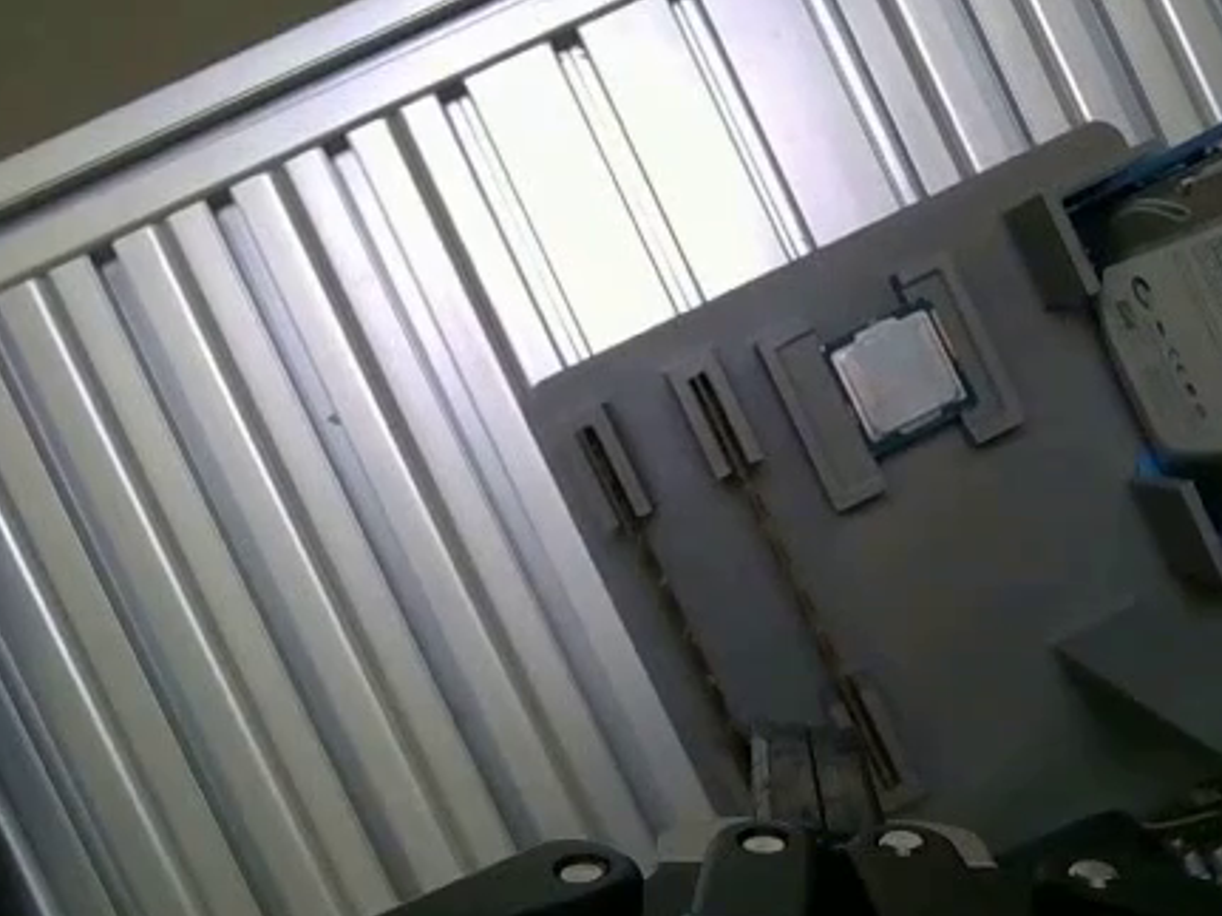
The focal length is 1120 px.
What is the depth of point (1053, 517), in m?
0.349
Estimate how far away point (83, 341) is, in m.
0.345
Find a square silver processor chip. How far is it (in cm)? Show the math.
Pixel: (900, 375)
Edge pixels: (873, 323), (924, 425)
Apparent size = sqrt((924 - 873)**2 + (425 - 323)**2) = 114 px
True size ~ 3.4 cm
Depth = focal length * true size / apparent size = 1120 * 3.4 / 114 = 33.4 cm
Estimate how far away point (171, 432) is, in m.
0.346
